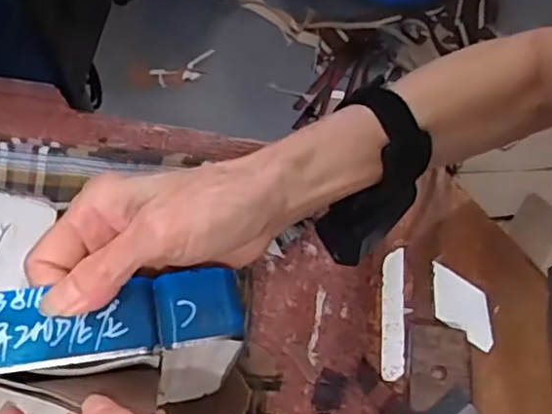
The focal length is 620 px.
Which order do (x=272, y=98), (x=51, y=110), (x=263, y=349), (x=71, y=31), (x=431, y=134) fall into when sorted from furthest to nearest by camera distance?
1. (x=272, y=98)
2. (x=71, y=31)
3. (x=51, y=110)
4. (x=263, y=349)
5. (x=431, y=134)

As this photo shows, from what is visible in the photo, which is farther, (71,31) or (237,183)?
(71,31)

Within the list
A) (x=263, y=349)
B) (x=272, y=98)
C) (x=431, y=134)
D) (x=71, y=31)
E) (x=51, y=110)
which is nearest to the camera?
(x=431, y=134)

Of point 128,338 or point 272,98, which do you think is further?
point 272,98

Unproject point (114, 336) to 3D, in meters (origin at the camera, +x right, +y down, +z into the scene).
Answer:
(-0.071, 0.057, 0.271)

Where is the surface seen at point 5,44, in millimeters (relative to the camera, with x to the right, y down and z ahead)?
(-273, -164, 626)

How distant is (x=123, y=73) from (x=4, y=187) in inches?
49.63

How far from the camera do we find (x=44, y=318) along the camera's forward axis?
269 millimetres

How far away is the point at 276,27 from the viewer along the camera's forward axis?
170.9 centimetres

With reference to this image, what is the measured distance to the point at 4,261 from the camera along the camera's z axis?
42.7 cm

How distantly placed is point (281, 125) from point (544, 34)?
1356 mm

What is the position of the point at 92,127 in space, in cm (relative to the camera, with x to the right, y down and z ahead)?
(-14.2, -6.2, 48.0)

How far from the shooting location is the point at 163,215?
0.263m

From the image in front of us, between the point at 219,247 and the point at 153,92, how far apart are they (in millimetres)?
1471

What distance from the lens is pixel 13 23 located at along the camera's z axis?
613mm

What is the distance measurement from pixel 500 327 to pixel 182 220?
0.276 m

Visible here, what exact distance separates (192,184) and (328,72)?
57.85 inches

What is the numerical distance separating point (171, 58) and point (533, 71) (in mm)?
1421

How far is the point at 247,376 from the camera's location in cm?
39.3

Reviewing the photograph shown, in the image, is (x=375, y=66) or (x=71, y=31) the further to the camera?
(x=375, y=66)

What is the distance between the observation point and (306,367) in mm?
398

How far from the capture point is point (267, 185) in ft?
0.950

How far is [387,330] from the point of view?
437mm
